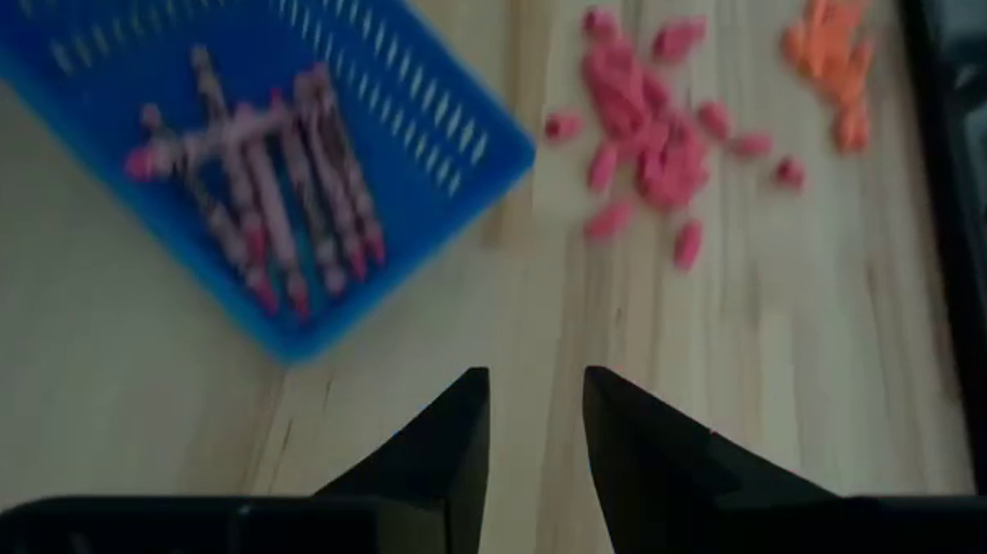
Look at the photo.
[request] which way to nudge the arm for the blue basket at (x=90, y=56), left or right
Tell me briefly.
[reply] To reach the blue basket at (x=90, y=56), the hand has to go left.
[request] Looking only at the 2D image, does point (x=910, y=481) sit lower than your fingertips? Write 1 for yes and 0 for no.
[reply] 1.
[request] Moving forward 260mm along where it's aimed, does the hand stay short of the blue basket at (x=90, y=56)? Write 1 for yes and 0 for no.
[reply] 0
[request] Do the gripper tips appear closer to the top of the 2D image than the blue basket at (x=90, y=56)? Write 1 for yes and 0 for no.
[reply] 0.
